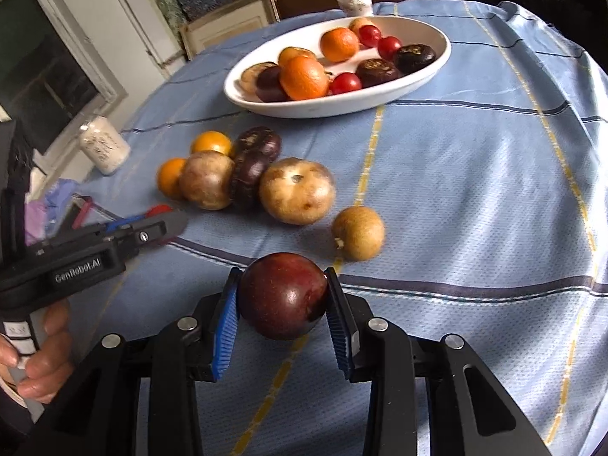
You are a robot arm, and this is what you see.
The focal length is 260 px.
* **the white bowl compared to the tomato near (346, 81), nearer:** the tomato
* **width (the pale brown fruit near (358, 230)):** 2.6 centimetres
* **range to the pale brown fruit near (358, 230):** 12.0 centimetres
